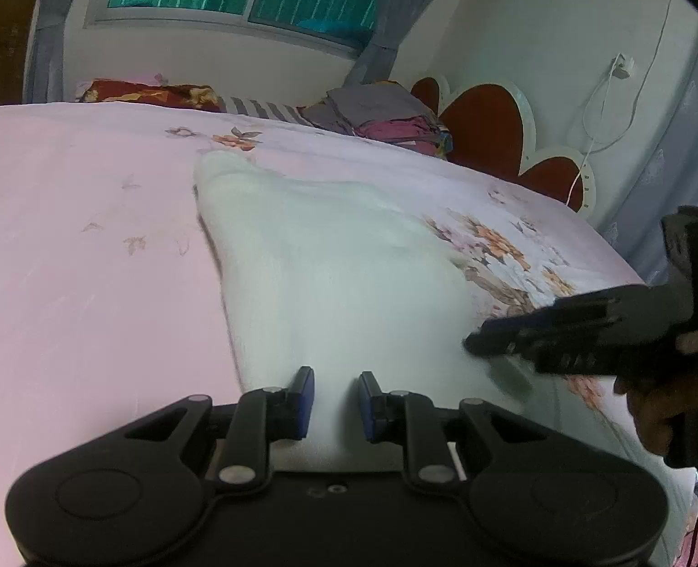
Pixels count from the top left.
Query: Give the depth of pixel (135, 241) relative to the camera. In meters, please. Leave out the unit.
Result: 0.19
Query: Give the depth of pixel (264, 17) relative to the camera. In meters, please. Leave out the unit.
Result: 1.37
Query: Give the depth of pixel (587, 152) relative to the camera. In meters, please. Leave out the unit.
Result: 1.08
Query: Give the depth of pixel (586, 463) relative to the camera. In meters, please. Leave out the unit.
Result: 0.05
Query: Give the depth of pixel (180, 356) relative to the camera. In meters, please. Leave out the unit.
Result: 0.15
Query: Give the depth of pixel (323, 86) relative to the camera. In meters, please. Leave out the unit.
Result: 1.73
